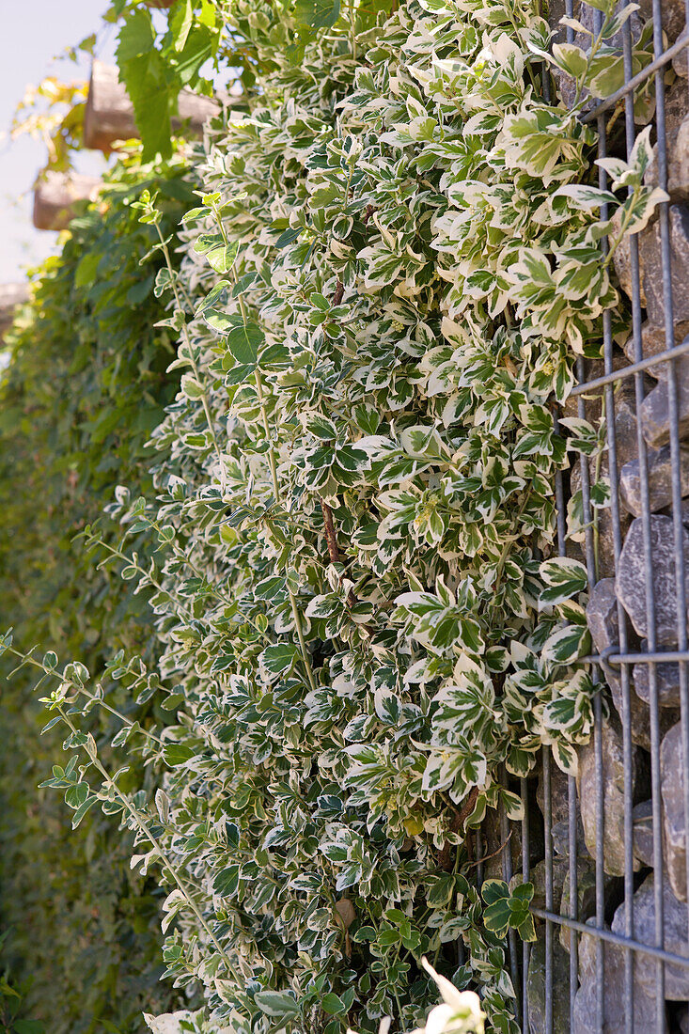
Can you see whether pixel x=252, y=712 or the vertical metal rod at pixel x=619, y=608 is farther from the camera?

pixel x=252, y=712

In this picture, how far from the camera is the wooden log at pixel x=121, y=115, in centimetres?

200.7

From where this photo was taken, how far away is the twig at pixel x=458, y=826, in centimetres?

100.6

Would the plant stem at pixel x=156, y=849 be more than 200 centimeters from the camera in this shot?

nope

Pixel x=336, y=509 — depth, in centimetres?

106.7

Let me know the depth of pixel x=354, y=233. (Unit: centimetres)

104.7

Compute the depth of pixel x=278, y=737 in camera coordinates. (Unit: centimetres)

107.2

how far away is the vertical metal rod at pixel x=619, y=608 from pixel x=354, y=233
(Unit: centimetres)

40.8

